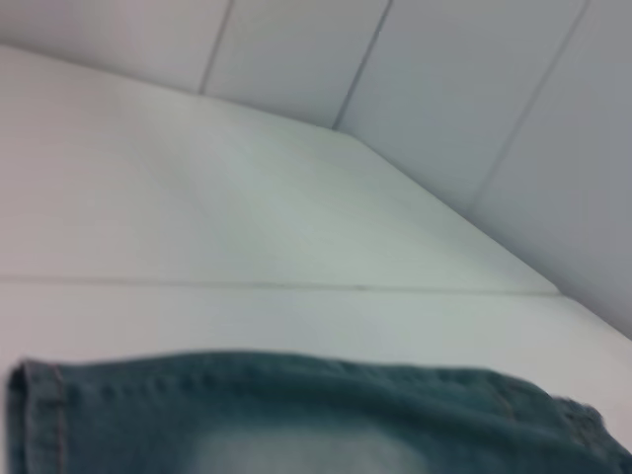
1. Find the distance between the surface at column 543, row 165 and the camera. Answer in a sentence.
In this image, the depth of the surface at column 543, row 165 is roughly 105.4 centimetres.
2. Determine whether the surface at column 194, row 241 is positioned at a distance of less than 30 centimetres from the camera. Reply YES or NO.
NO
3. Give me the difference in range between the surface at column 400, row 288 and the surface at column 201, row 300, the first being farther. Answer in a sentence.
The offset in depth of the surface at column 400, row 288 relative to the surface at column 201, row 300 is 19.6 centimetres.
4. I need to know which is nearer the camera, the surface at column 28, row 274 or the surface at column 227, row 115. Answer in a sentence.
Between the surface at column 227, row 115 and the surface at column 28, row 274, the nearer to the camera turns out to be the surface at column 28, row 274.
5. What is the distance between the surface at column 194, row 241 and the surface at column 227, row 115, measured point to point? Answer in a sentence.
The real-world distance between the surface at column 194, row 241 and the surface at column 227, row 115 is approximately 53.8 centimetres.
6. Tell me how far into the scene the surface at column 412, row 71 sits, measured from the camera. Answer in a sentence.
The camera sees the surface at column 412, row 71 at a depth of 126.1 centimetres.
